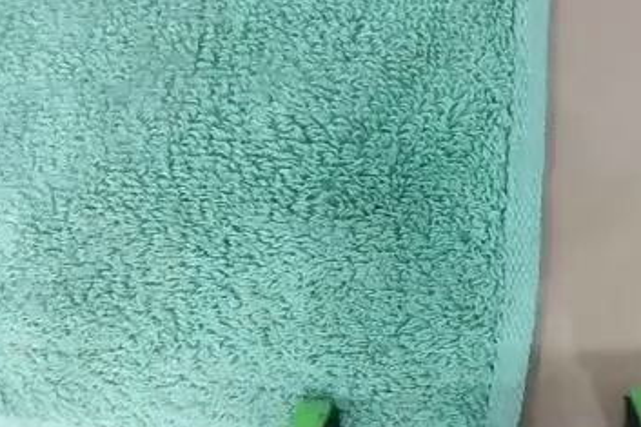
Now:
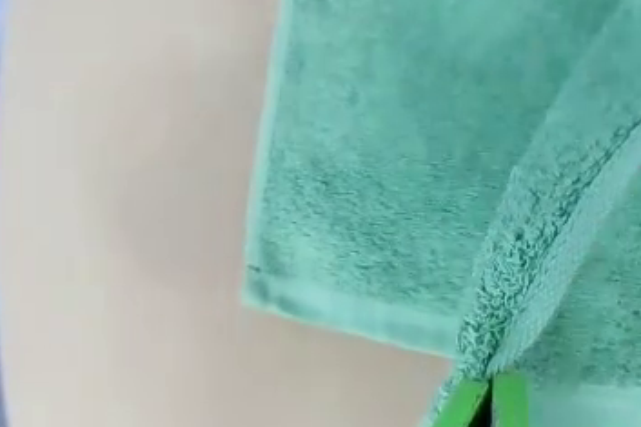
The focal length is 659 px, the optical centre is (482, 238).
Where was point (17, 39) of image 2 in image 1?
out of view
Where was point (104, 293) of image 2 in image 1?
out of view
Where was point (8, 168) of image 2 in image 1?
out of view
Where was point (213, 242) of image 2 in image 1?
out of view
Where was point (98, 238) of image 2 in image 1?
out of view
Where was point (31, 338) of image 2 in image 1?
out of view
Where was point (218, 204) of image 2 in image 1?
out of view
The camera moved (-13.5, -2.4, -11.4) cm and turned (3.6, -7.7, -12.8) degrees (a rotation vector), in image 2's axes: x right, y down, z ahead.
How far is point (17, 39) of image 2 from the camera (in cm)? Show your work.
Same point in image 1: out of view, so can't triangulate
Depth by eye ≈ 27.6 cm
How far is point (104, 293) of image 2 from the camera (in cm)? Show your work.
Same point in image 1: out of view, so can't triangulate
Depth by eye ≈ 30.1 cm
